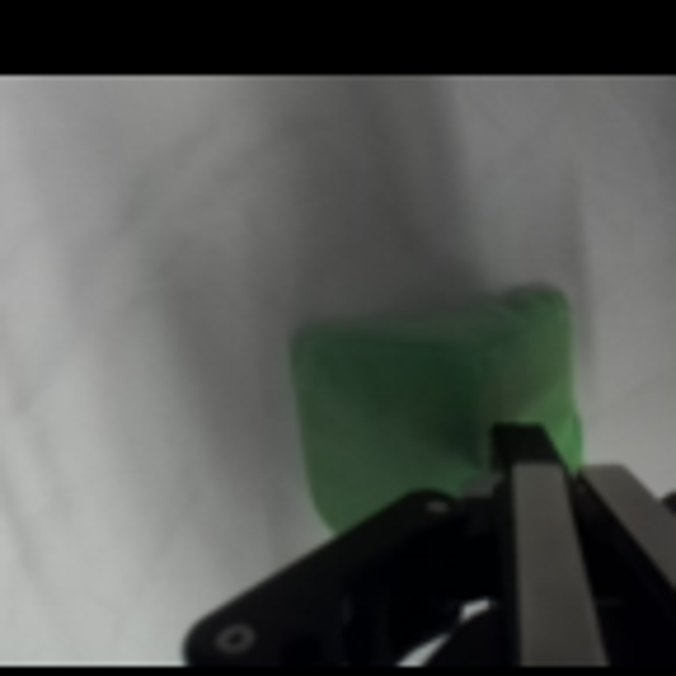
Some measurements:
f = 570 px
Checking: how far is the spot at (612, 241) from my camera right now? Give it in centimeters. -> 20
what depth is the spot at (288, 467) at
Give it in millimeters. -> 213
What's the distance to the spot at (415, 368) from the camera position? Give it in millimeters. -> 171
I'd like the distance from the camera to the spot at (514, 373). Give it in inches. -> 7
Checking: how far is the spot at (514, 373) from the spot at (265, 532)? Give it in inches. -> 4
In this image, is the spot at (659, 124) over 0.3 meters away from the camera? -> No
